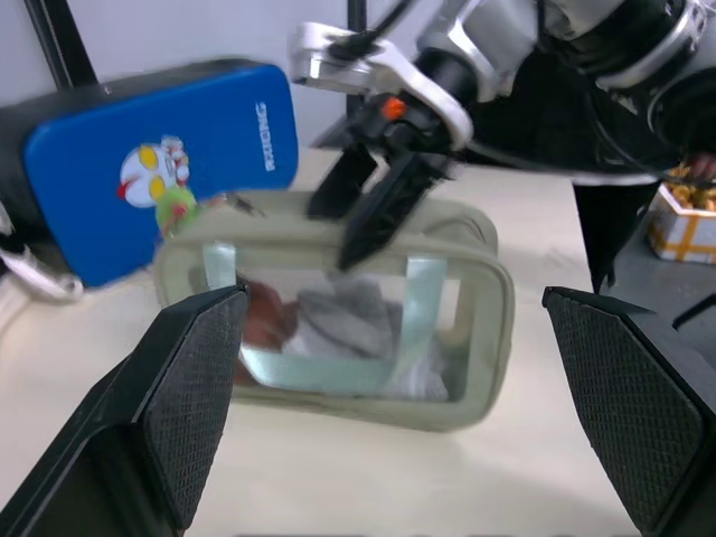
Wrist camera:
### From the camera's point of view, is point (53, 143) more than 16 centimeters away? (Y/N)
Y

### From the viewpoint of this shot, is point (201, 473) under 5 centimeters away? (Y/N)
N

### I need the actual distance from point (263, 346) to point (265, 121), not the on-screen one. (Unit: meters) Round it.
0.39 meters

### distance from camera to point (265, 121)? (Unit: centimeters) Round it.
60 centimeters

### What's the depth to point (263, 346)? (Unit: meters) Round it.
0.32 meters

